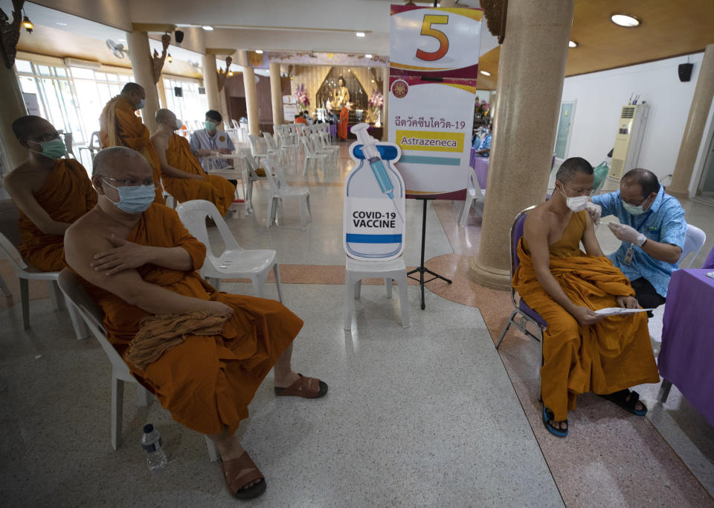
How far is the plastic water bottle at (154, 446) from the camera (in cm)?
149.4
